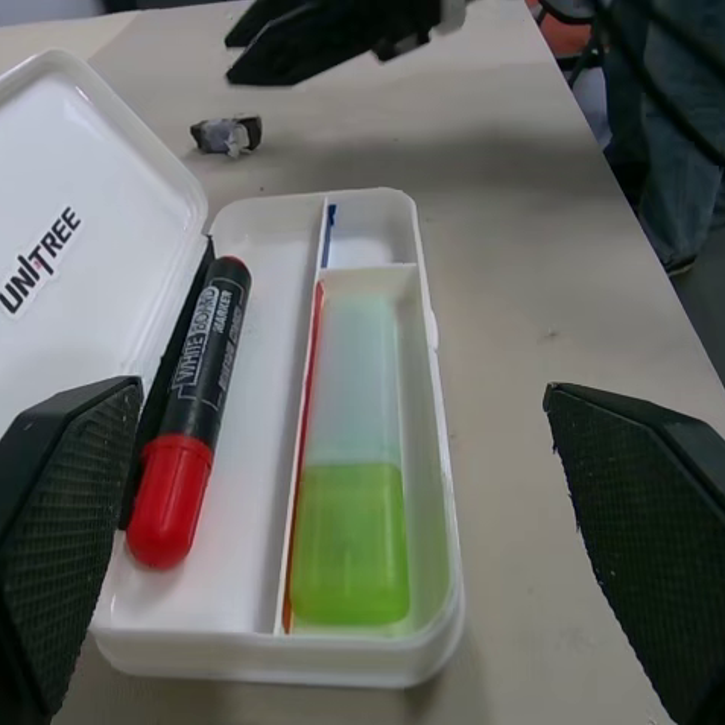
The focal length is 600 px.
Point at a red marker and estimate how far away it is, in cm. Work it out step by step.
Location: (192, 408)
Edges: (166, 406), (220, 419)
Size in the image = √((220 - 166)² + (419 - 406)²) = 56 px
Real size ≈ 1.5 cm
Depth = focal length · real size / size in the image = 600 · 1.5 / 56 = 16.1 cm
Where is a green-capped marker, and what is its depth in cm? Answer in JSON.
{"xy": [351, 481], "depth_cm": 14.9}
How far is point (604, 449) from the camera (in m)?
0.084
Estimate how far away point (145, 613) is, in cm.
13.7
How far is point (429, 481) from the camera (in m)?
0.153
